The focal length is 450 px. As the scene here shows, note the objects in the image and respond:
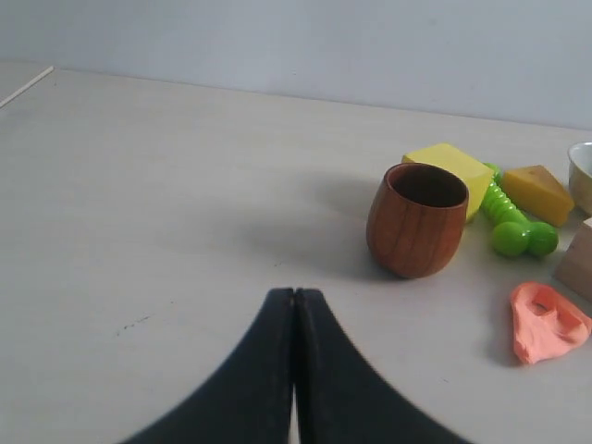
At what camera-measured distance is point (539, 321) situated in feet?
1.114

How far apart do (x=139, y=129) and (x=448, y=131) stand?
39.6cm

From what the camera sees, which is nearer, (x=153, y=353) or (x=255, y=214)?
(x=153, y=353)

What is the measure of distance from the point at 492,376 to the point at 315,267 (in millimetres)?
147

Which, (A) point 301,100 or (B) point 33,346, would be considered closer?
(B) point 33,346

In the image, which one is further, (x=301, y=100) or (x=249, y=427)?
(x=301, y=100)

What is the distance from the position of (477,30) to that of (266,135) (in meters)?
0.304

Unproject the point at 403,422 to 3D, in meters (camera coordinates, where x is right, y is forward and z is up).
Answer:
(0.015, 0.063, -0.030)

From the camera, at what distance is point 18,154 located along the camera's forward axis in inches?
18.62

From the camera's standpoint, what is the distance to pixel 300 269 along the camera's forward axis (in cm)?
37.3

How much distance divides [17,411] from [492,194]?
42.1 centimetres

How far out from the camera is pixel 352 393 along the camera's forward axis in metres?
0.071

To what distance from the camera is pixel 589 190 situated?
44.9 centimetres

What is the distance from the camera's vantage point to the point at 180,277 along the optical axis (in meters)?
0.354

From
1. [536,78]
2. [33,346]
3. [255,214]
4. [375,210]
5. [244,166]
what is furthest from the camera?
[536,78]

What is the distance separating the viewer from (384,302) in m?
0.352

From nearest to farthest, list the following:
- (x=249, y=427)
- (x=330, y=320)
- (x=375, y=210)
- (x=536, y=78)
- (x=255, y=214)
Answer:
(x=249, y=427)
(x=330, y=320)
(x=375, y=210)
(x=255, y=214)
(x=536, y=78)

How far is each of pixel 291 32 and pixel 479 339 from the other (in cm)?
44.6

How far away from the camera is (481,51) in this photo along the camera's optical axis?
0.606m

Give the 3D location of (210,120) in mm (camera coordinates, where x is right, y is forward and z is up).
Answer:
(-106, 574, 102)

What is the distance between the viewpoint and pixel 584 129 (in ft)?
2.173

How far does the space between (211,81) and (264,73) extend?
7.8 cm

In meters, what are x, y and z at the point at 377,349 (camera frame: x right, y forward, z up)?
(0.058, 0.316, -0.102)
